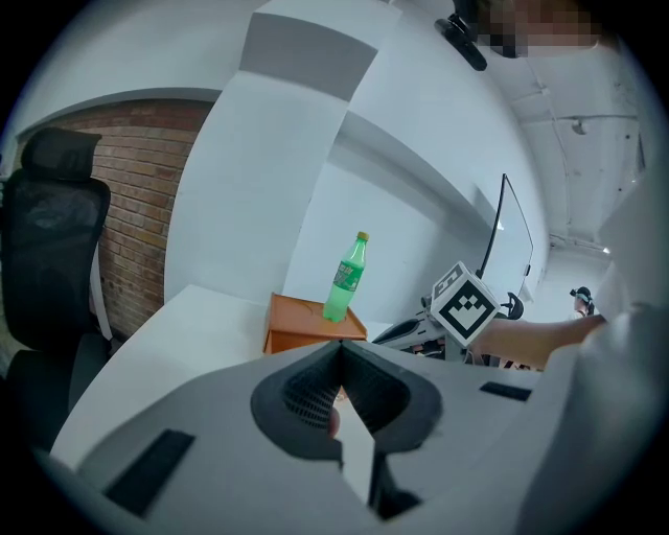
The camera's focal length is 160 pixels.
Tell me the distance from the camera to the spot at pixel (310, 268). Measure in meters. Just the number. 0.667
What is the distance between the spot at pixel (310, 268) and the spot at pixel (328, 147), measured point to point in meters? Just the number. 0.455
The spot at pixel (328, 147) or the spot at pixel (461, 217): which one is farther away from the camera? spot at pixel (461, 217)
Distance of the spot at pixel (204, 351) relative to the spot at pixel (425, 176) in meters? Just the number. 0.983
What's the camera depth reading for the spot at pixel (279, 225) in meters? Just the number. 0.428
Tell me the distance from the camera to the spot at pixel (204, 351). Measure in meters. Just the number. 0.222
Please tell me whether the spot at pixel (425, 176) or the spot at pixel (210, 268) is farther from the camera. spot at pixel (425, 176)
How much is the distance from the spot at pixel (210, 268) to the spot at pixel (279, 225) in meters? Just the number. 0.250
